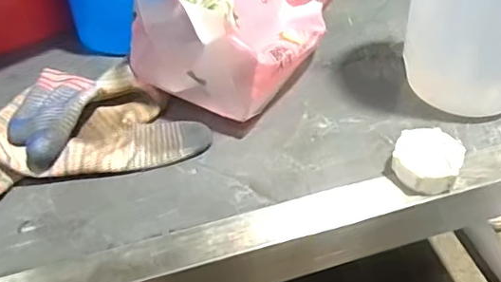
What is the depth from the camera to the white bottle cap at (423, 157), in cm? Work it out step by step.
Edges: (390, 160), (464, 160)
Actual span across the view ≈ 4.3 cm
Span in the image = 464 − 390 = 74 px
Focal length ≈ 550 px
Depth = focal length × actual span ÷ span in the image = 550 × 4.3 ÷ 74 = 32.0 cm
